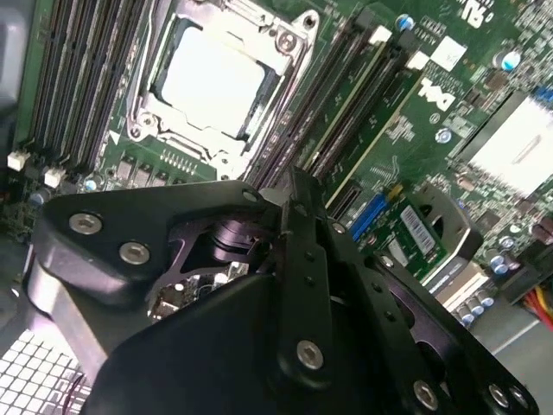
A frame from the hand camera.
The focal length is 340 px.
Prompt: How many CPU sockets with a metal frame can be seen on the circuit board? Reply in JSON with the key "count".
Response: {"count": 1}

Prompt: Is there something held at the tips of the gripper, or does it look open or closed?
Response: Closed or nearly closed

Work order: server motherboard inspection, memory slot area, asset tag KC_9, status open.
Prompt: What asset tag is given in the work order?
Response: The asset tag in the work order is KC_9.

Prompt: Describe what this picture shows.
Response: A black robotic gripper reaches over a green computer motherboard that has a processor socket, memory slots and various other electronic components.

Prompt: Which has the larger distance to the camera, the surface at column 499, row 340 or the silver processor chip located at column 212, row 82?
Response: the surface at column 499, row 340

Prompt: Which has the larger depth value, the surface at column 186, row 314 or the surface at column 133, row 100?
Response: the surface at column 133, row 100

